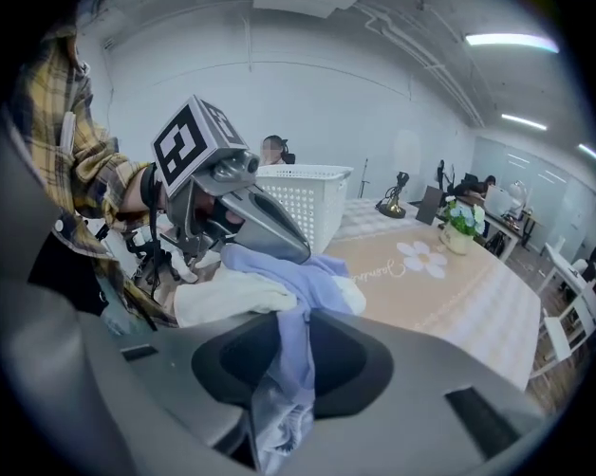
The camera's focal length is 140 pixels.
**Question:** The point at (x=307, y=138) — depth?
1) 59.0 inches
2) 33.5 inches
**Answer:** 1)

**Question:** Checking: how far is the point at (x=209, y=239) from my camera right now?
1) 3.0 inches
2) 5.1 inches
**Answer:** 2)

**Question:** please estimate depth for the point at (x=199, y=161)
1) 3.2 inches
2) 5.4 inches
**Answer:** 1)

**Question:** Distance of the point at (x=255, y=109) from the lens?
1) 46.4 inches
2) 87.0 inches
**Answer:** 1)

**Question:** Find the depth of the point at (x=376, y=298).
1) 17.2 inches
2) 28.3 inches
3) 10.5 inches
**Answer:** 3)

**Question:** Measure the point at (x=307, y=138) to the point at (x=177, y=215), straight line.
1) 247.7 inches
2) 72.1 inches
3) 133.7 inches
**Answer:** 2)

